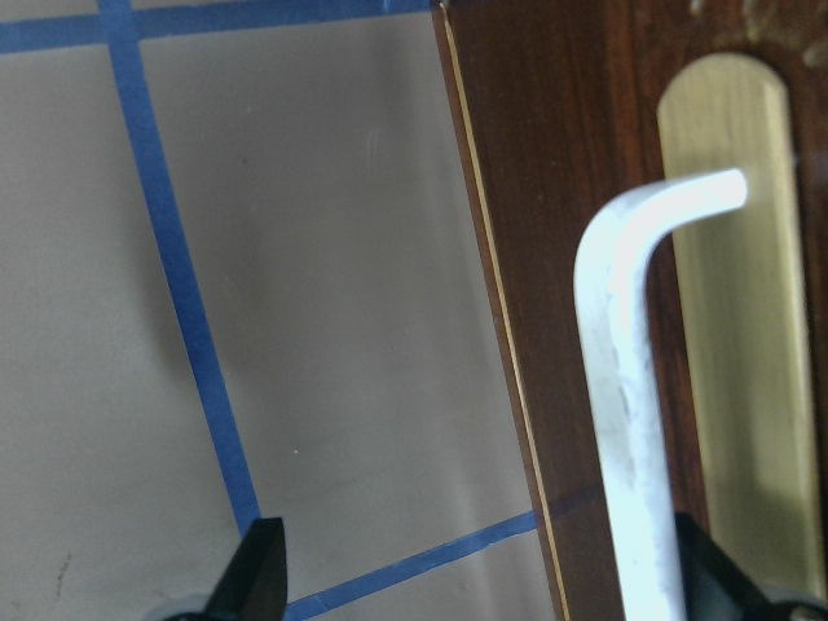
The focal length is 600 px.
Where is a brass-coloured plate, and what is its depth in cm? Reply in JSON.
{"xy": [722, 110], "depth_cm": 12.0}
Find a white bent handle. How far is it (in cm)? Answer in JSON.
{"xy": [622, 236], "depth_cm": 11.4}
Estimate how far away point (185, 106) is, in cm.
22.0
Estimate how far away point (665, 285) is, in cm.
14.7
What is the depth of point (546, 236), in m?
0.211
